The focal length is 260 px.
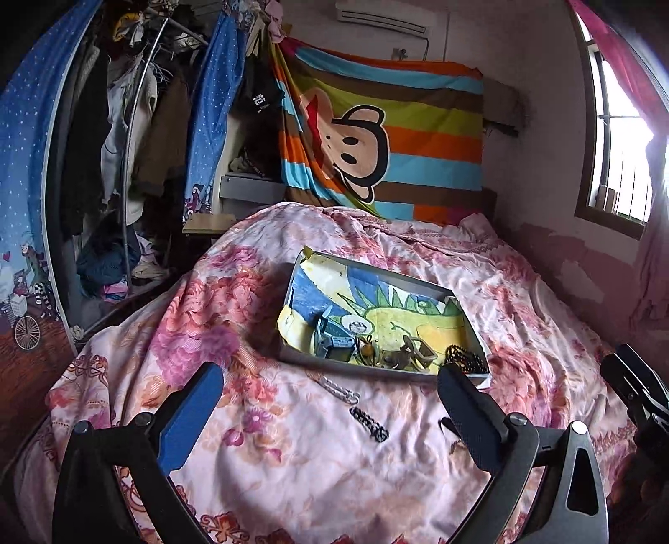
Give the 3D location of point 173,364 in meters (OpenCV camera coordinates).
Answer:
(-0.184, 0.086, 0.255)

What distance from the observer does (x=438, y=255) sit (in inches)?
43.63

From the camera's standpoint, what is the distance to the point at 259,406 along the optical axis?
0.245 m

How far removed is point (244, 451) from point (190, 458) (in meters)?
0.056

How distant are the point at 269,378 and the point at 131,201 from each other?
878mm

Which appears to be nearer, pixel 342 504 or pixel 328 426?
pixel 342 504

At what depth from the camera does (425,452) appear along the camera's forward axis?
0.245 metres

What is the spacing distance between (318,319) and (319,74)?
5.304 feet

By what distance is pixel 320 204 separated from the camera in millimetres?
1355

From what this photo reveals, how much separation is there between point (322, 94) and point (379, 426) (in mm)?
1693

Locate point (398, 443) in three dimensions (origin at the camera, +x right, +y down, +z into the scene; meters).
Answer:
(0.080, 0.179, 0.259)

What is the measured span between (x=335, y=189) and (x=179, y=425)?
1.533 metres

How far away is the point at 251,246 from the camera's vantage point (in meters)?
0.562

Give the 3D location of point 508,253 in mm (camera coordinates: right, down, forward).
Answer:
(1052, -227, 1250)

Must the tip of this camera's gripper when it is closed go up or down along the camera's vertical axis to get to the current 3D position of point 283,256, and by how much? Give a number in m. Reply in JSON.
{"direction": "up", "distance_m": 0.108}

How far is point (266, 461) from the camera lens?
202 millimetres

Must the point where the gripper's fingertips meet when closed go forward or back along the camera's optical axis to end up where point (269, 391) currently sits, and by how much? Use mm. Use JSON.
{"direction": "forward", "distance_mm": 140}

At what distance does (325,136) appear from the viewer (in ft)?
4.588

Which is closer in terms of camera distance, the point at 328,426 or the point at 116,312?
the point at 328,426

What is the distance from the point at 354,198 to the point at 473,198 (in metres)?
0.875

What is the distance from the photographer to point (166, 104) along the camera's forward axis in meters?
0.602

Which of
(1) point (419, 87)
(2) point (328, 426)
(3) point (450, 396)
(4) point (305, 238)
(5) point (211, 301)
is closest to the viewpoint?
(3) point (450, 396)

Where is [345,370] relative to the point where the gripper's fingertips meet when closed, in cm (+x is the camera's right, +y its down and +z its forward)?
(2.1, 6.9, 19.6)

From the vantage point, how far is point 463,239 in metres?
1.440

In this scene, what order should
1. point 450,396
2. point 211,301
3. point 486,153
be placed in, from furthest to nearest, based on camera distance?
1. point 486,153
2. point 211,301
3. point 450,396

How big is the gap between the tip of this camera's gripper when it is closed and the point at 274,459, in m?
0.156

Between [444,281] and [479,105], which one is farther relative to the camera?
[479,105]
